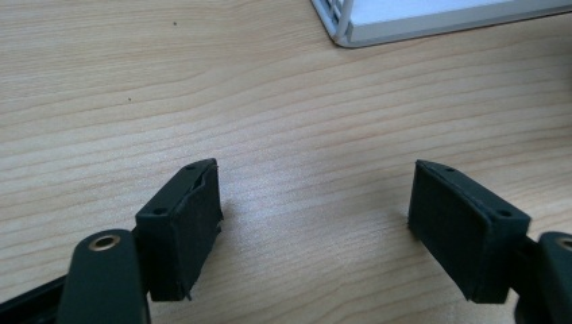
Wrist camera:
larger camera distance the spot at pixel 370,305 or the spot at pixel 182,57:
spot at pixel 182,57
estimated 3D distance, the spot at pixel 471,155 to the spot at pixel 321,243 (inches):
3
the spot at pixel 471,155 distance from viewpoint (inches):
5
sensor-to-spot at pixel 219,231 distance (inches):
4
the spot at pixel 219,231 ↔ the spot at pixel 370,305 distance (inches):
2
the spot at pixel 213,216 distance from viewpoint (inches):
3
